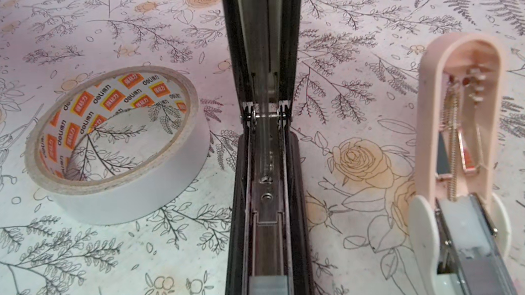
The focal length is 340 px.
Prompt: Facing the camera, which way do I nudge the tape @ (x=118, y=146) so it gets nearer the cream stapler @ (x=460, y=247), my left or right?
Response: Left

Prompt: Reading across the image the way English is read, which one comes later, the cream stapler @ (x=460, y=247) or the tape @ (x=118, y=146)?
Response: The cream stapler

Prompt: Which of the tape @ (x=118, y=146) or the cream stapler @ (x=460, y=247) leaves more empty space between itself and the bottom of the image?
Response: The tape

